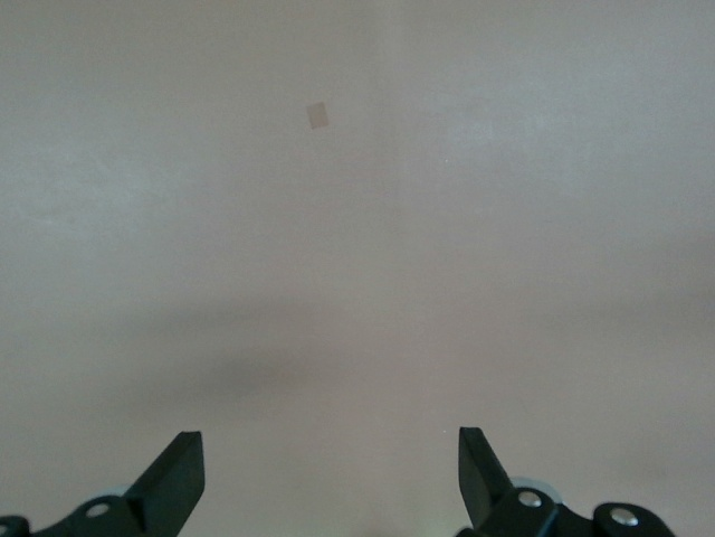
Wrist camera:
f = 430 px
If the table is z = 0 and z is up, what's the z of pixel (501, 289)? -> around 0.0 centimeters
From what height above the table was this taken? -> around 58.2 centimeters
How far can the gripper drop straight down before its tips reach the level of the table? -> around 43.1 centimeters
